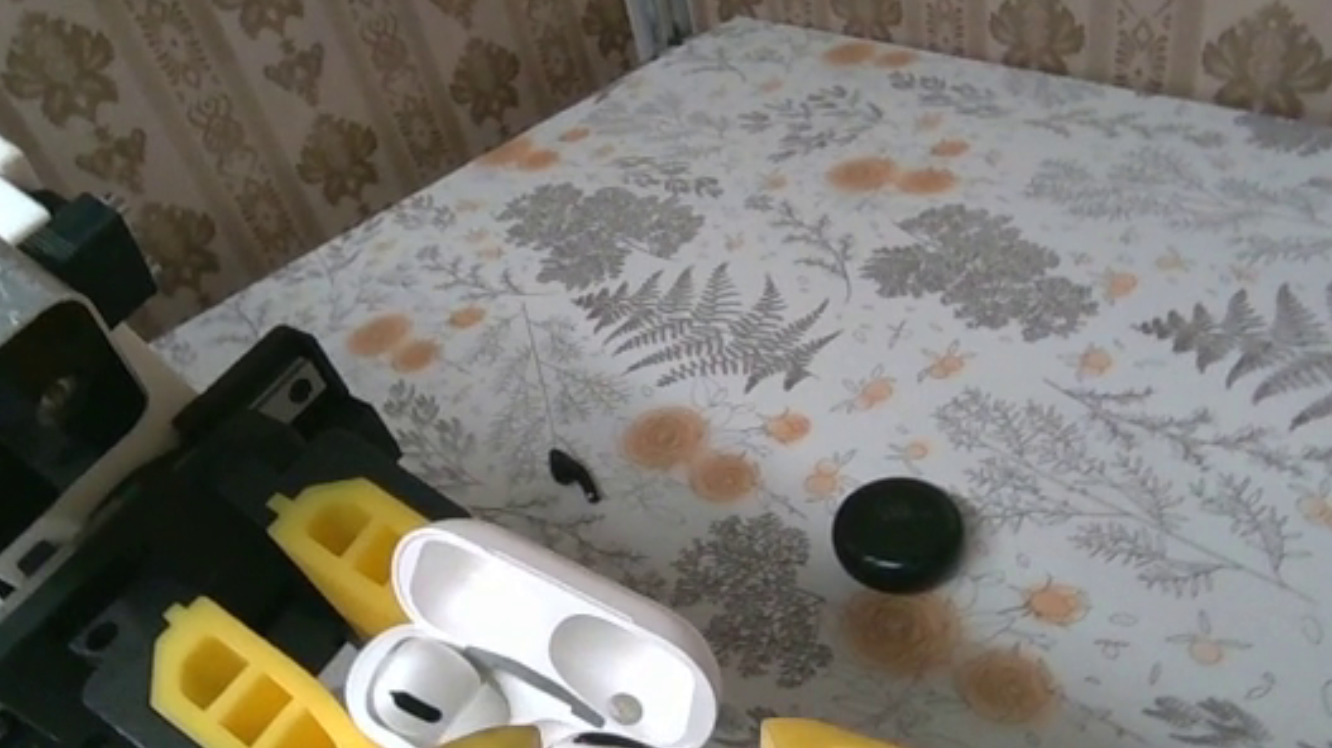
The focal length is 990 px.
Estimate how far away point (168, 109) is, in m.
0.675
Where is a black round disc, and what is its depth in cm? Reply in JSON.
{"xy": [898, 526], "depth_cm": 36.3}
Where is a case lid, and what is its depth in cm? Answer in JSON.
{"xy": [585, 653], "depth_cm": 15.8}
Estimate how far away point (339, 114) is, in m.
0.755
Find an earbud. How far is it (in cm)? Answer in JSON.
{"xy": [433, 696], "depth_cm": 15.9}
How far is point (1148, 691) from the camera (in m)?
0.314
